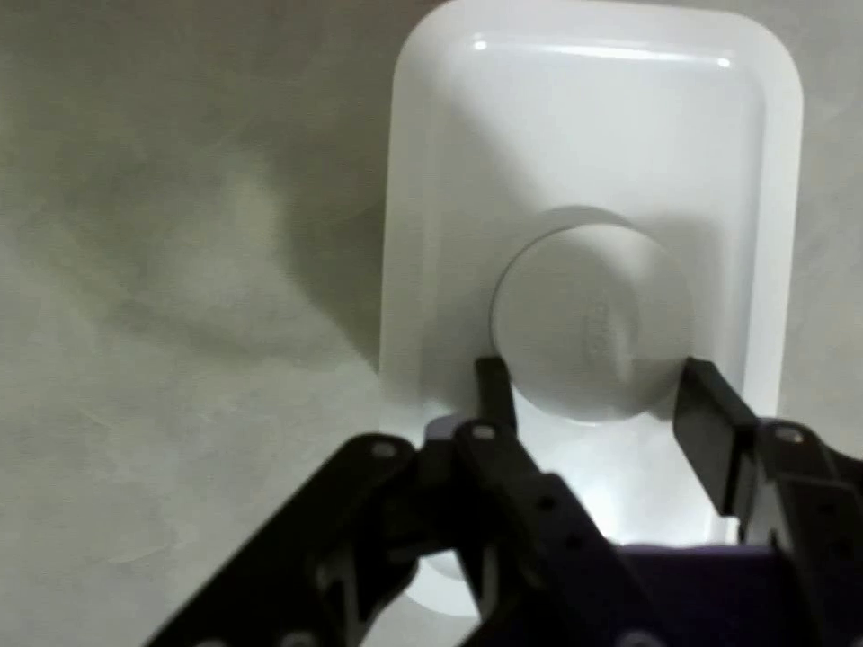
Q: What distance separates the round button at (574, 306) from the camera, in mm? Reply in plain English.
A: 162 mm from the camera.
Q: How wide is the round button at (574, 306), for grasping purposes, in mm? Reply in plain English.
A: About 48 mm.
